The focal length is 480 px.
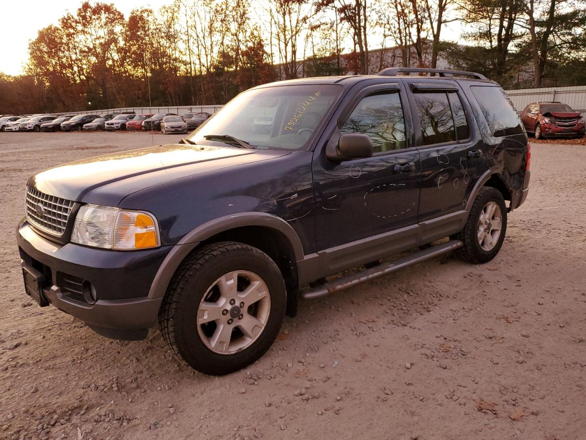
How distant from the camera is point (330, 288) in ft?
12.0

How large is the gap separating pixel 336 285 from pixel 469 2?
3592 centimetres

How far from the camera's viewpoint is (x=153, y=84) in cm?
5885

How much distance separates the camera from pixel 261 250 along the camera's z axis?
11.1 feet

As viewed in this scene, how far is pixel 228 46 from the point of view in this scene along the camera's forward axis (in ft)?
170

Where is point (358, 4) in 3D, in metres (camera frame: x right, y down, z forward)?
(4.48, -14.77, 32.95)

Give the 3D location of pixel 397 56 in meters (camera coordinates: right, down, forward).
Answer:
(8.51, -13.30, 39.01)

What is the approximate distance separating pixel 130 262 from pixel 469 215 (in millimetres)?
3531

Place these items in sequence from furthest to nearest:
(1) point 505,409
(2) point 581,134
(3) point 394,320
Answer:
1. (2) point 581,134
2. (3) point 394,320
3. (1) point 505,409

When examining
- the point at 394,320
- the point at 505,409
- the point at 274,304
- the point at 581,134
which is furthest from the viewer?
the point at 581,134

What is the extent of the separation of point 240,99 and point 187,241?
2167 mm

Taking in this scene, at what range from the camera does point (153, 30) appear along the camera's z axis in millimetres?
57075

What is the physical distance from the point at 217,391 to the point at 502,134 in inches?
163

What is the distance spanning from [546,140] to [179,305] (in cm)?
2235

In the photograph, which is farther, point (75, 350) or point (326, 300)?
point (326, 300)

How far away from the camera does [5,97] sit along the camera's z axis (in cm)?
7782

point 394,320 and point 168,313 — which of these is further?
point 394,320

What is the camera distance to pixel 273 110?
13.5 ft

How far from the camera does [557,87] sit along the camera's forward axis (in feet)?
86.8

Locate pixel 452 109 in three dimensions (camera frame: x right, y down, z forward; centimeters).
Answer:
(159, -110, 478)

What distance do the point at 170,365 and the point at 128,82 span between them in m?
68.2

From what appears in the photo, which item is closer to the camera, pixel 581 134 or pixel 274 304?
pixel 274 304

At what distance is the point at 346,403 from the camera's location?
9.41ft
